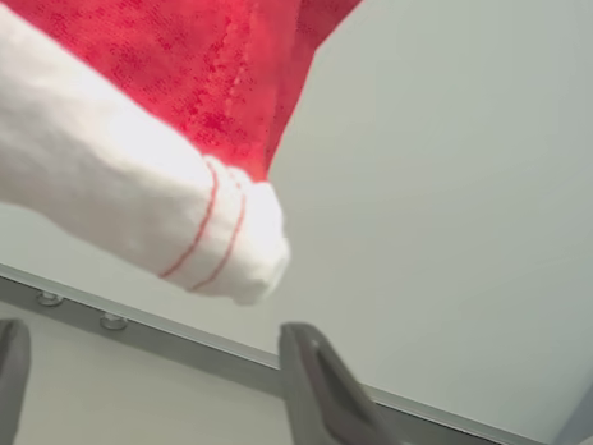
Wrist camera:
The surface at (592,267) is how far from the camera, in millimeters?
701 mm
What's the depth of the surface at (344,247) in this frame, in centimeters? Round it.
74 cm
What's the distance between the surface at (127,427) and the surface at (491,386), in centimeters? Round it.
43 cm
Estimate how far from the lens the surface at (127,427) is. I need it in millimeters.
742 mm
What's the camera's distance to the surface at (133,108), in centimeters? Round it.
9 cm
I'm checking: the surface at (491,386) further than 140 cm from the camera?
no
